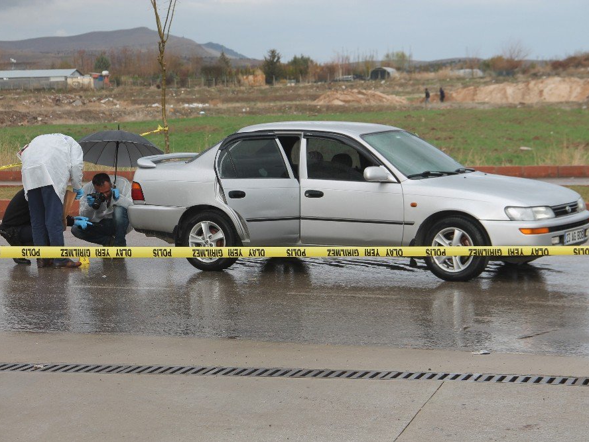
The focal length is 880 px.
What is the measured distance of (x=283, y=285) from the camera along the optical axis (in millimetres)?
8898

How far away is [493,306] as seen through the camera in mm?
7685

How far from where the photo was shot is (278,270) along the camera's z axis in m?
9.76

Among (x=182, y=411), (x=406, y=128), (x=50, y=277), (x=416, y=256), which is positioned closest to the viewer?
(x=182, y=411)

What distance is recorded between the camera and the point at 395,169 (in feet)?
29.1

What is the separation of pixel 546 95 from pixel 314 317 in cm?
6926

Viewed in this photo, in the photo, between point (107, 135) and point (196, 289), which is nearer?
point (196, 289)

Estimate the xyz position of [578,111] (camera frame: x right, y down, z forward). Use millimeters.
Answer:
(14752, -5698, 45647)

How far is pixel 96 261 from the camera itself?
10.7 m

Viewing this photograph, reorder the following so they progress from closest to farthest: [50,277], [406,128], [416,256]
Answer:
1. [416,256]
2. [50,277]
3. [406,128]

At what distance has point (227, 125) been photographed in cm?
4356

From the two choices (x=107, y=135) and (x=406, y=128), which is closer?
(x=107, y=135)

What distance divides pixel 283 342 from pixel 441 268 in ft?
8.74

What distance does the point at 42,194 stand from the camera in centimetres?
948

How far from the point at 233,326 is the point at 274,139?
2.95 m

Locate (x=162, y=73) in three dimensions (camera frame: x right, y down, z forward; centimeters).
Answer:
(-266, -296, 1766)

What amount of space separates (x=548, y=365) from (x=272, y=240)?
13.3 feet

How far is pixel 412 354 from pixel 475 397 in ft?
3.73

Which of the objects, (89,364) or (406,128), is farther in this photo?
(406,128)

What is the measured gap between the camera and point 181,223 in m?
9.68

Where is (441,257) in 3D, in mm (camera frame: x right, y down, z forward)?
(1459, 359, 8718)

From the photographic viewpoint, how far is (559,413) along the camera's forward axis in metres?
4.71

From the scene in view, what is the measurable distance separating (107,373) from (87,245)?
6.08 m
